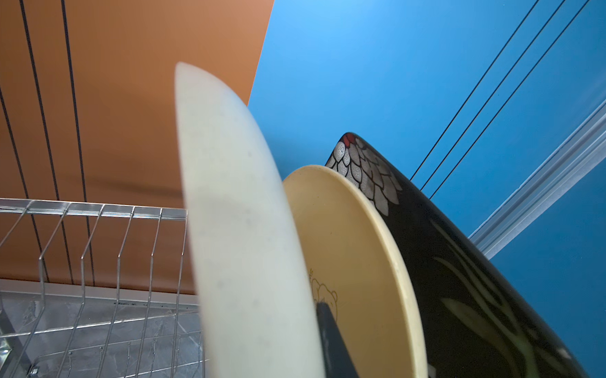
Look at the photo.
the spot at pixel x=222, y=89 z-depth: 9 cm.
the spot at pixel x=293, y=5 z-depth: 26 cm.
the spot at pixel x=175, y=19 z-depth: 25 cm.
